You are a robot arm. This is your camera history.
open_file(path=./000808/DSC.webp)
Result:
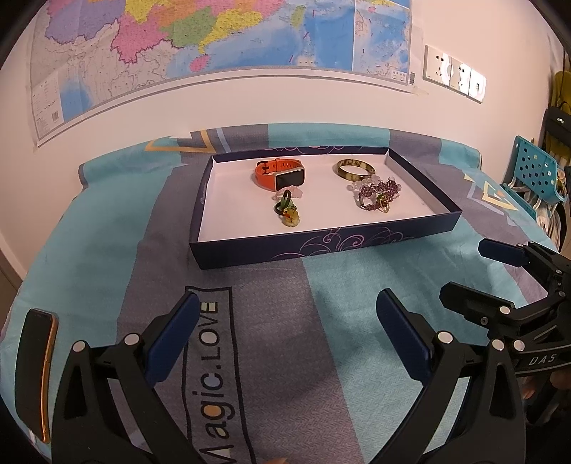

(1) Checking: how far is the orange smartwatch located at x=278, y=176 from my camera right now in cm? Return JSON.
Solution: {"answer_cm": 25.6}
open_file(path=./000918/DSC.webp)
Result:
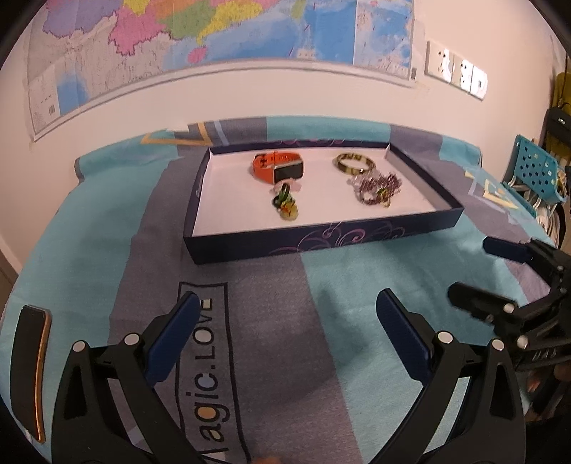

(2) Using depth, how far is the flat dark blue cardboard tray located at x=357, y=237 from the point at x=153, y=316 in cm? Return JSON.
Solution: {"answer_cm": 18.2}
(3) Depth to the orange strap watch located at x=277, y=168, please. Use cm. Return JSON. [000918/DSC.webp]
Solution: {"answer_cm": 24.7}
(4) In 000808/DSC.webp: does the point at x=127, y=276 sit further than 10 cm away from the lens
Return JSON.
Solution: {"answer": true}
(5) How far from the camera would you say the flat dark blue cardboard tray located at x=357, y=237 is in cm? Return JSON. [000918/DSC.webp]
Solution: {"answer_cm": 18.9}
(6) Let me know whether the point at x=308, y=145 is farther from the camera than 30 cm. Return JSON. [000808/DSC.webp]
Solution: {"answer": true}
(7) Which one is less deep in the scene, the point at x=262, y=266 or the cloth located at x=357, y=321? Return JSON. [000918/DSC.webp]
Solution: {"answer": "cloth located at x=357, y=321"}
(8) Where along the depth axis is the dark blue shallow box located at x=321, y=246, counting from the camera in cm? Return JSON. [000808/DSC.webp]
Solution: {"answer_cm": 18.9}
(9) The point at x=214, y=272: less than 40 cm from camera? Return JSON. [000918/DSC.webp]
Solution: {"answer": true}
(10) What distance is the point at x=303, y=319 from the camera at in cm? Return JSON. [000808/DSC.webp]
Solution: {"answer_cm": 15.1}
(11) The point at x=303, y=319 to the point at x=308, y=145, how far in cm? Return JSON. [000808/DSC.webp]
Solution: {"answer_cm": 32.9}
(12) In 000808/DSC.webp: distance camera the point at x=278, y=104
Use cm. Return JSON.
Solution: {"answer_cm": 35.3}
